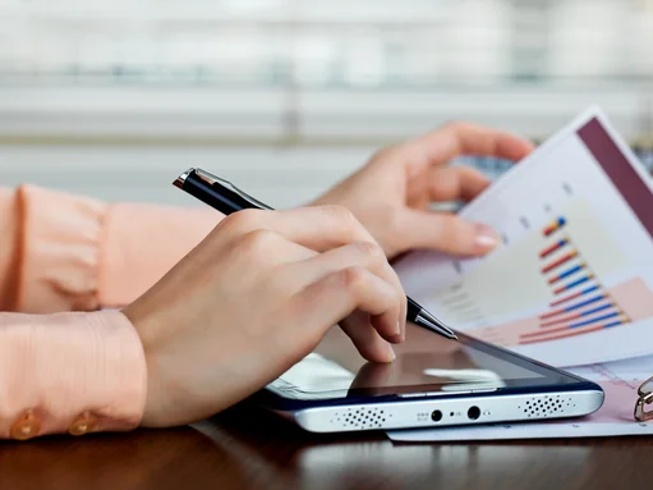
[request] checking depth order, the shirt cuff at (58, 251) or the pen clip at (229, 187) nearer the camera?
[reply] the pen clip
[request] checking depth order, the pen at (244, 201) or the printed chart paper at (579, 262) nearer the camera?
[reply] the pen
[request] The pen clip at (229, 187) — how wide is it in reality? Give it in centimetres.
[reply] 0.3 cm
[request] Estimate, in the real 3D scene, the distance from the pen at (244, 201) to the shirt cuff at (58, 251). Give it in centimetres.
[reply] 23.9 cm
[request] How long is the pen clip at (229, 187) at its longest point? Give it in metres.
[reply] 0.045 m
